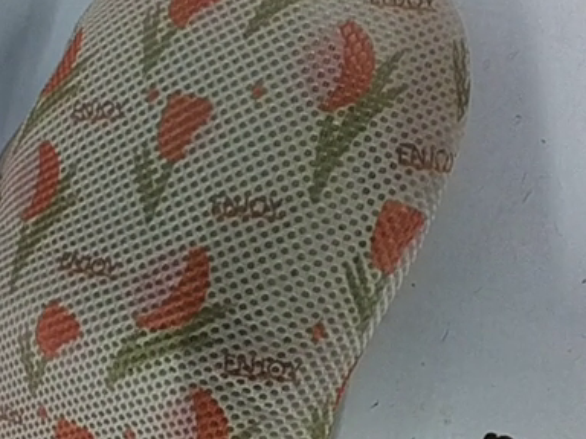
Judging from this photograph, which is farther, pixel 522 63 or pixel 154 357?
pixel 522 63

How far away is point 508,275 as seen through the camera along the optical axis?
0.578 feet

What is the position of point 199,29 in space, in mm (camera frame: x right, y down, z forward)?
(-31, -62, 163)

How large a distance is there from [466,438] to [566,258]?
0.074 meters

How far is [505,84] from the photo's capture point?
186 millimetres

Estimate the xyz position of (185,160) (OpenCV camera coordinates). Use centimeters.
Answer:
(-3.3, -1.8, 15.9)

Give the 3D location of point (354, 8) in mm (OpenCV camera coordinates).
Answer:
(20, -66, 154)

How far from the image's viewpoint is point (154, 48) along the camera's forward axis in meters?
0.166

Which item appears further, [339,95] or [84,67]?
[84,67]

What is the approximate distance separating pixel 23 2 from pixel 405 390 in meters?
0.319

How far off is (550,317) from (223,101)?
134 mm

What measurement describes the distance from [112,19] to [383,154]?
109 millimetres

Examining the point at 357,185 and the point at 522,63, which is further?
the point at 522,63

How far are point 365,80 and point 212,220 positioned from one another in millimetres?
62

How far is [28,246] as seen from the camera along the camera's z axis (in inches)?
6.56

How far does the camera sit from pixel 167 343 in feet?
0.487

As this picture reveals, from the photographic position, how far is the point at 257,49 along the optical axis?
0.158 m

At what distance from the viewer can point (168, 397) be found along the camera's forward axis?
14.8 centimetres

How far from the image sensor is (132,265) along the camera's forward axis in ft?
0.512

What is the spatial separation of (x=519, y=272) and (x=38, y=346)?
0.169m

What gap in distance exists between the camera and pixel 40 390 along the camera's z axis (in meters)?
0.161
